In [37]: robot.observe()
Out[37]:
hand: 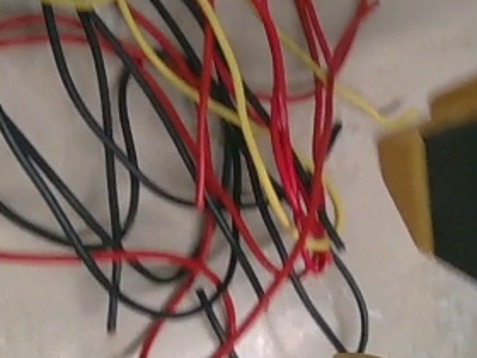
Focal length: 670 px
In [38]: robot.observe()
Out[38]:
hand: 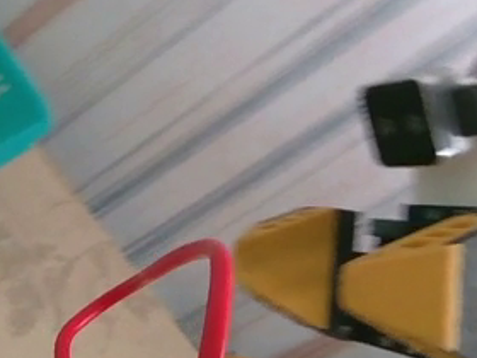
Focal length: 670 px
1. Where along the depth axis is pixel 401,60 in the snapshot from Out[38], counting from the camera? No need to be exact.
It's roughly 72 centimeters from the lens.
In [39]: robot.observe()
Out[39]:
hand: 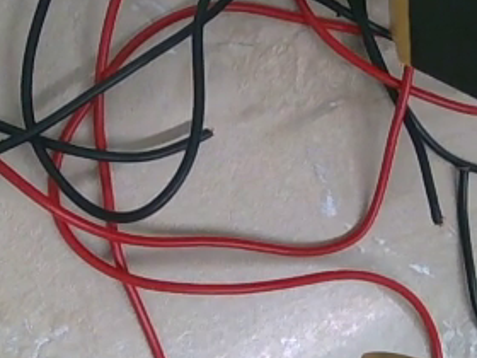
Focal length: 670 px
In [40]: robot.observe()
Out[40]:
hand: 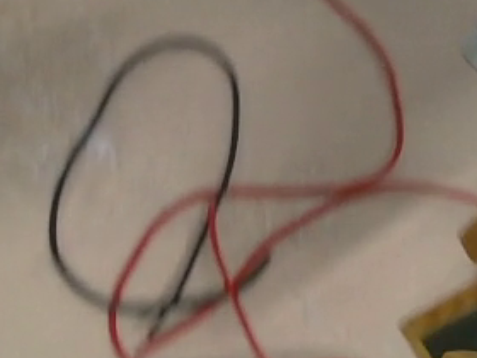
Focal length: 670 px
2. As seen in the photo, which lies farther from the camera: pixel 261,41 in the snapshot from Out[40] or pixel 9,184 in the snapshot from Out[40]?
Pixel 261,41 in the snapshot from Out[40].
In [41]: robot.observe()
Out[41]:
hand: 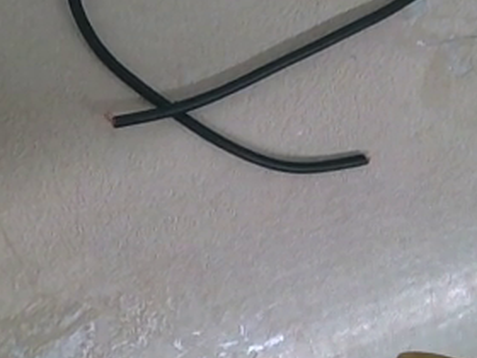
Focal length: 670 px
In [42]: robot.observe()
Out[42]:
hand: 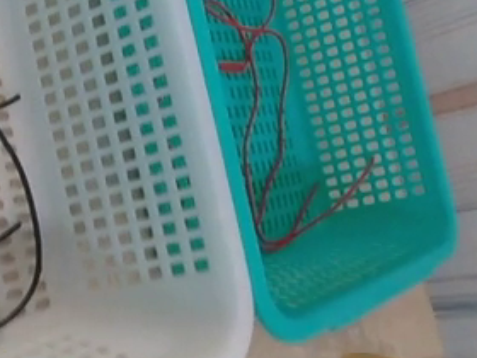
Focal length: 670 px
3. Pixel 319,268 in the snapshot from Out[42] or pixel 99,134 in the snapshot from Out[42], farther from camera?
Pixel 319,268 in the snapshot from Out[42] is the more distant one.
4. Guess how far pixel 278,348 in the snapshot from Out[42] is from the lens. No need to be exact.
51 centimeters from the camera.
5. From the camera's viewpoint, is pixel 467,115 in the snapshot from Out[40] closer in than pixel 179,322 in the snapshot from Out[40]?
No.
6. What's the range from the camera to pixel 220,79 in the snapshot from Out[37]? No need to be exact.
Roughly 26 centimeters.
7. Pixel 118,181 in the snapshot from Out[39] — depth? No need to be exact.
The camera is 21 centimeters from pixel 118,181 in the snapshot from Out[39].
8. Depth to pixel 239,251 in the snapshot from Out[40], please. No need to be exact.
It's 33 centimeters away.
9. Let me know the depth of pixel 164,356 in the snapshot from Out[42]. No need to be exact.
Roughly 31 centimeters.
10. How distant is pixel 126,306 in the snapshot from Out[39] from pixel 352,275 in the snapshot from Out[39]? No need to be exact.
Looks like 8 centimeters.
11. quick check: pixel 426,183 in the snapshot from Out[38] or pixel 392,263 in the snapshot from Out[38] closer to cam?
Pixel 392,263 in the snapshot from Out[38] is closest.
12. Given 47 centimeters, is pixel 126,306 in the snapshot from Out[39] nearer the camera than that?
Yes.
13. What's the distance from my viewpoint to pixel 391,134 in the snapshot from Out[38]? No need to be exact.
I'd say 32 centimeters.
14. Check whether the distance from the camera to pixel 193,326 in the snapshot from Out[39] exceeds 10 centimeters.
Yes.
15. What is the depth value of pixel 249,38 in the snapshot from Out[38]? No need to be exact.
The depth is 73 centimeters.
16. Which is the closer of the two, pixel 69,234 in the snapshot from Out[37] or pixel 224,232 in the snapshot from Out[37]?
Pixel 69,234 in the snapshot from Out[37] is the nearer one.
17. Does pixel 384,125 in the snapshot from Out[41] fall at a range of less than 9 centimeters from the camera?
No.
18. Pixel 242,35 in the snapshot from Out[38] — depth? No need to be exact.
I'd say 73 centimeters.
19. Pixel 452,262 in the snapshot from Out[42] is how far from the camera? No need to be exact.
It's roughly 76 centimeters from the lens.
